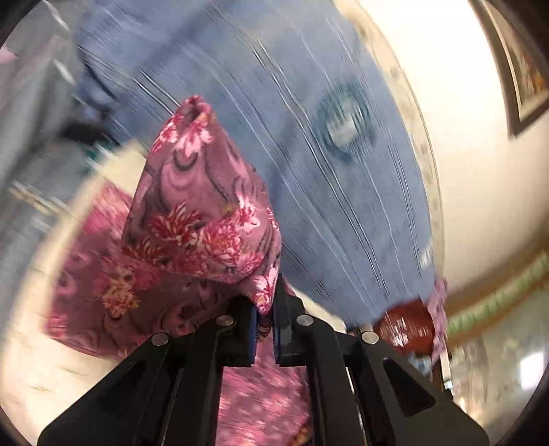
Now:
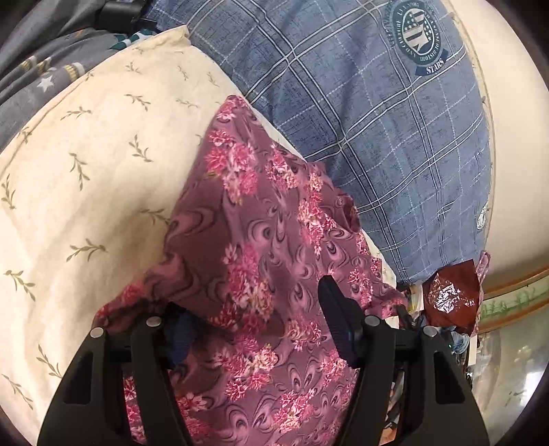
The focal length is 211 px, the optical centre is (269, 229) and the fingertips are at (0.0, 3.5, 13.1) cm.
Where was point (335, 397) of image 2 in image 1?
[284, 426]
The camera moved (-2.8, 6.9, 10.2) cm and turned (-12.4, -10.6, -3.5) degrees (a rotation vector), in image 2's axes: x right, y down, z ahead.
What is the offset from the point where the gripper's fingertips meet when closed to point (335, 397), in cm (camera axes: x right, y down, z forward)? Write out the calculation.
Match in image 1: (284, 426)
Lens distortion: too large to triangulate
Depth by eye ≈ 19.0 cm
Right of the camera ≈ 8.3 cm
Down from the camera ≈ 20.9 cm
From the fingertips = (right, down, depth) − fingertips = (8.3, 20.9, 19.0) − (0.0, 3.5, 13.1) = (8.3, 17.4, 5.9) cm
Between the fingers? no
